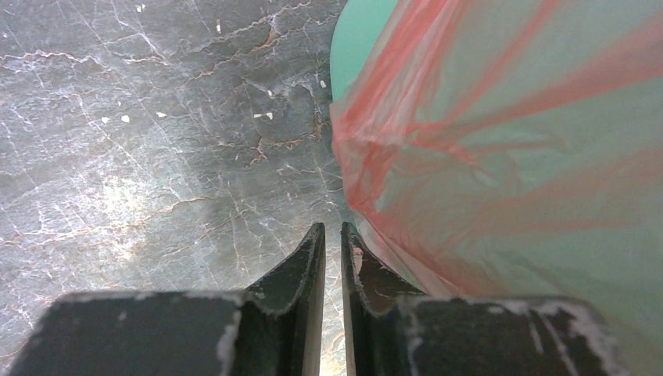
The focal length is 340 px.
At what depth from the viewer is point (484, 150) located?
18.8 cm

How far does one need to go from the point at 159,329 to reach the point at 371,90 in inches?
6.54

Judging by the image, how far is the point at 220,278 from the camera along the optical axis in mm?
167

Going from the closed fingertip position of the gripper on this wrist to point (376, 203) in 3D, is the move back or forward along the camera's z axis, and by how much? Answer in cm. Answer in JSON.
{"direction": "forward", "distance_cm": 4.6}

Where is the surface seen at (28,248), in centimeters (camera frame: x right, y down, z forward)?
(-12.5, 2.4, 13.5)

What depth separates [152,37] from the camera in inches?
5.47

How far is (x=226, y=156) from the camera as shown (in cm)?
15.8

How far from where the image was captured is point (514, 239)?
18.8cm

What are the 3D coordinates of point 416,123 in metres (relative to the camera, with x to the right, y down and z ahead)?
(0.044, -0.037, 0.189)

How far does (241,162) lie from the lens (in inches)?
6.36

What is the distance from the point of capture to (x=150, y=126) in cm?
14.5

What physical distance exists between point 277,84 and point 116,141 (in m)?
0.074

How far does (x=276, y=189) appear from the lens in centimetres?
17.0

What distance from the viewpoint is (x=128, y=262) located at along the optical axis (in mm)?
150

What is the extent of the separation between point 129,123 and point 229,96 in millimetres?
43

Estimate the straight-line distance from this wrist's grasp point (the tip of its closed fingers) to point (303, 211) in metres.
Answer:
0.033

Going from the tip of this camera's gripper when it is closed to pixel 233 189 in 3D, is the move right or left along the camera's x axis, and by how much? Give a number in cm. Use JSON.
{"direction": "left", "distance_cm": 4.8}

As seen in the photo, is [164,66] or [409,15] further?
[409,15]

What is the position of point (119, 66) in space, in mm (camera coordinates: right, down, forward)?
(-89, -50, 136)

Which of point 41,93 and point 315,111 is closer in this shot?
point 41,93

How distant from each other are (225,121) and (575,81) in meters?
0.184

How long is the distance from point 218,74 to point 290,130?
0.134ft

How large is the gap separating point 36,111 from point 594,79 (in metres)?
0.259

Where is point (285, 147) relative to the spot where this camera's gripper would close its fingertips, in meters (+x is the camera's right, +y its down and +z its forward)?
(-0.023, -0.039, 0.019)
